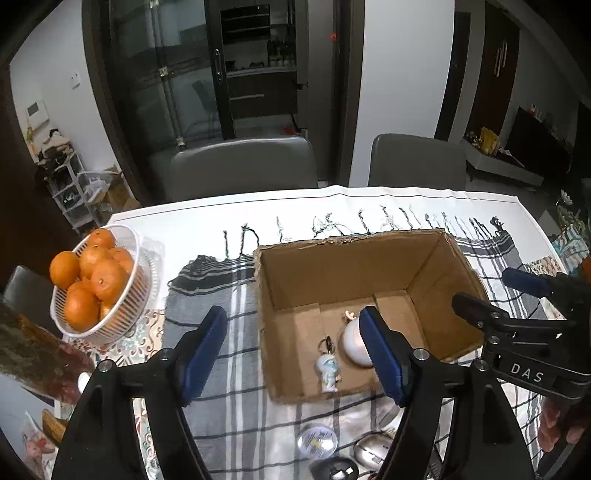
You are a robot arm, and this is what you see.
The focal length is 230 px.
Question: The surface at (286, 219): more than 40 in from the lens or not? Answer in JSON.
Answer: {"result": false}

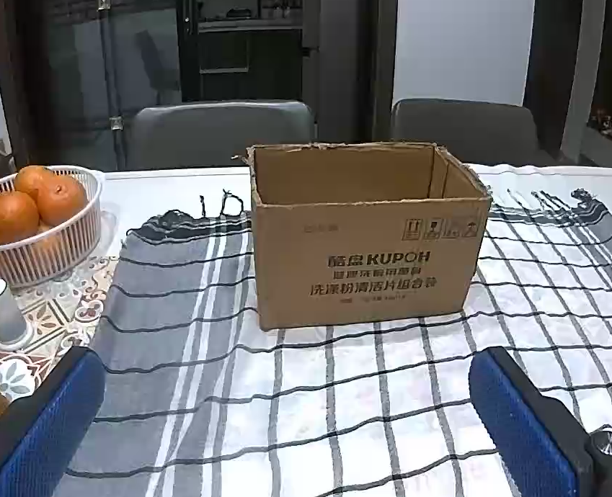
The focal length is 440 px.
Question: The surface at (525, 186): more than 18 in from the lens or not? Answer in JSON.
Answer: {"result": true}

